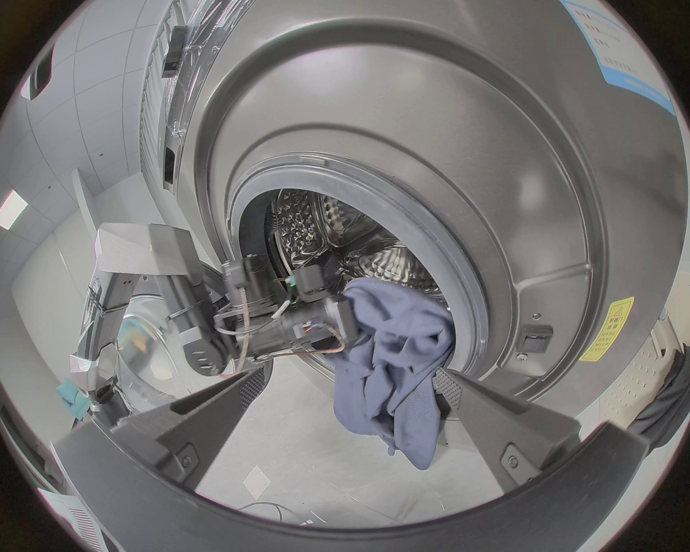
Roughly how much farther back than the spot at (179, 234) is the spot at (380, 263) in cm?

~34.7 centimetres

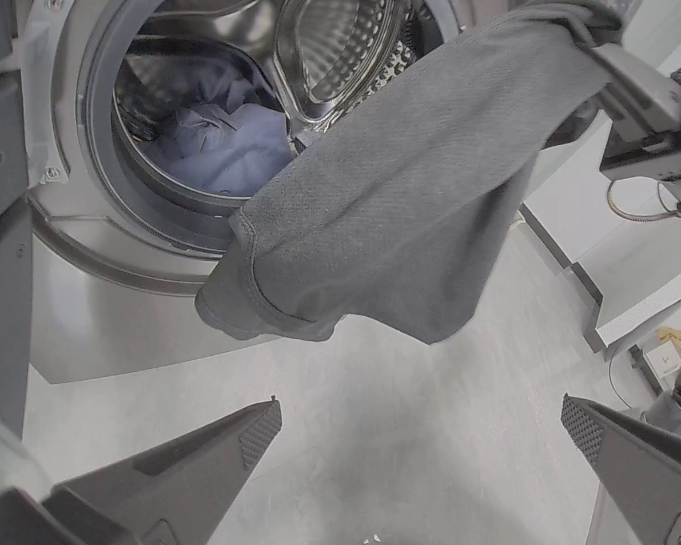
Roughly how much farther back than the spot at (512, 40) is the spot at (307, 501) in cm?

~35.9 centimetres

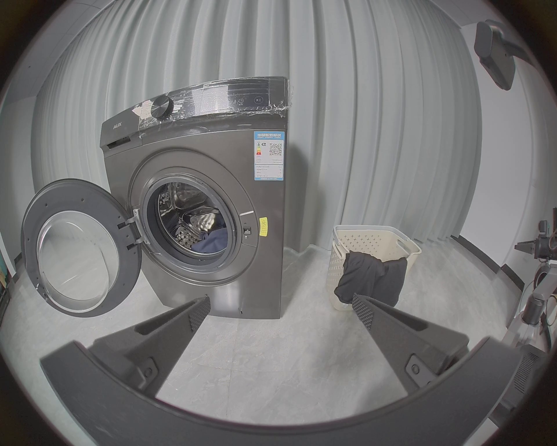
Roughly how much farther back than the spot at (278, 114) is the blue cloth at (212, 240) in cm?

~31.0 centimetres

